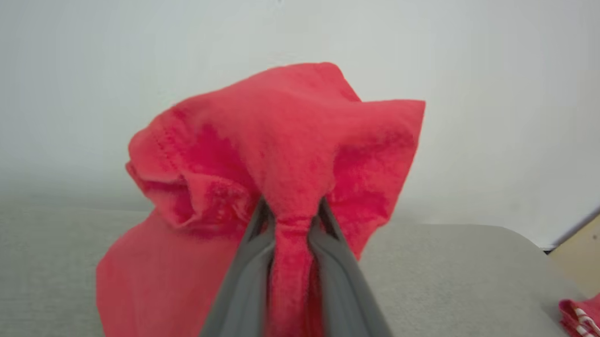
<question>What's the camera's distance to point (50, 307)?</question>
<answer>8.0 inches</answer>
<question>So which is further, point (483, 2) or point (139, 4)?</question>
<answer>Point (483, 2)</answer>
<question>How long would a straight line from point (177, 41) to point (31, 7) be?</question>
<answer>6.8 inches</answer>
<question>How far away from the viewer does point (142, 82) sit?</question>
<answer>14.9 inches</answer>
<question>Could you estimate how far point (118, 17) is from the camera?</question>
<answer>12.8 inches</answer>
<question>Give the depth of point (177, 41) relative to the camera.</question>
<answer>14.0 inches</answer>
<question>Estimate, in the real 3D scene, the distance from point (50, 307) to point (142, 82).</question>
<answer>11.5 inches</answer>
